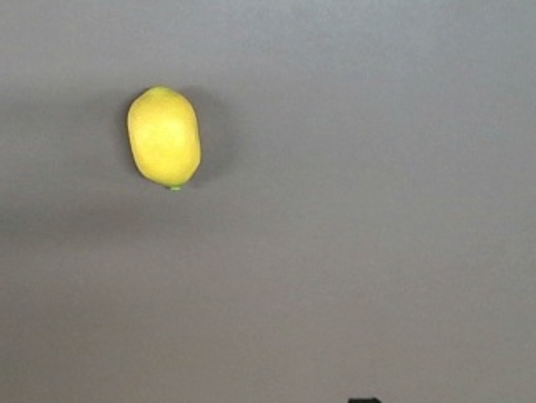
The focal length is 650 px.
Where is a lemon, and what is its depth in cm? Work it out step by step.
Location: (162, 122)
Edge pixels: (158, 86), (170, 187)
Span in the image = sqrt((170 - 158)^2 + (187 - 86)^2) = 102 px
Real span: about 8.6 cm
Distance from the camera = focal length * real span / span in the image = 650 * 8.6 / 102 = 54.8 cm
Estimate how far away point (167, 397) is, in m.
0.65
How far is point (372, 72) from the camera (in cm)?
56.6
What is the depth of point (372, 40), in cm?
55.9
